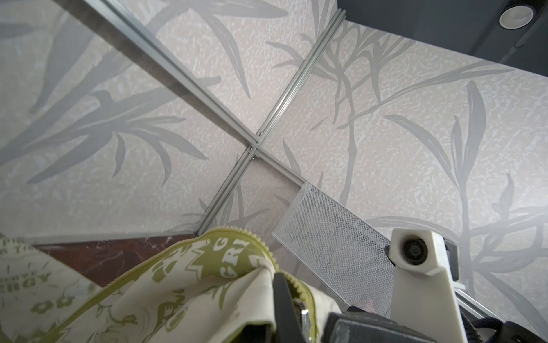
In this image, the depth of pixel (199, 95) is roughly 44.0 cm.
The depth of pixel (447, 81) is 59.3 cm.
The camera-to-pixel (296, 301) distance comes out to 7.6 cm.
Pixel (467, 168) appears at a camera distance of 53.6 cm.
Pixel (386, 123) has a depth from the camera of 63.0 cm.
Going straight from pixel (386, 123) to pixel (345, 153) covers 15.3 cm.
